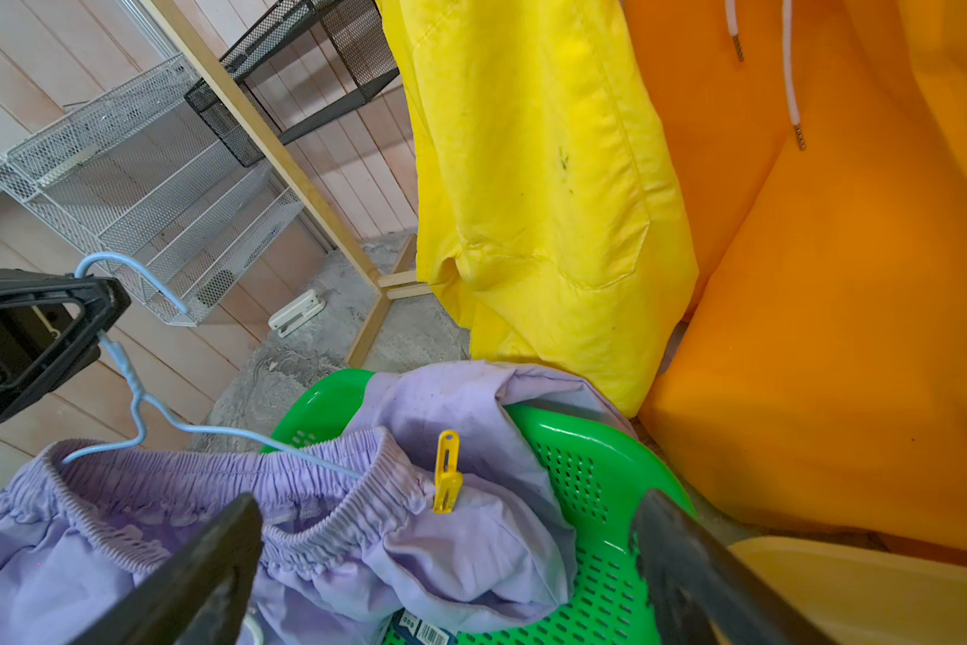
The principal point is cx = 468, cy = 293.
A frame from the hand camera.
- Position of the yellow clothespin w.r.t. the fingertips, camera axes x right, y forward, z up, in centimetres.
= (-0.3, 14.9, -5.9)
